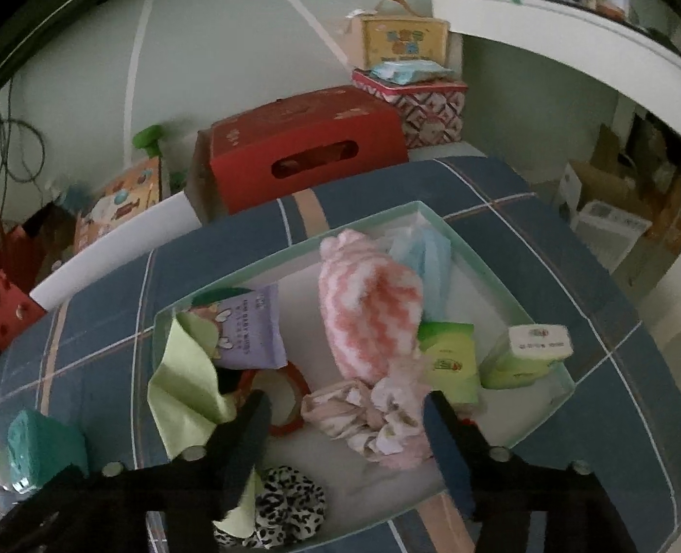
How much farther the pale green tray at [489, 278] is than the purple packet at [248, 333] from the camera: 0.041 m.
How much farther the spot at [513, 234] is than the leopard scrunchie at [285, 508] from the camera: 0.155 m.
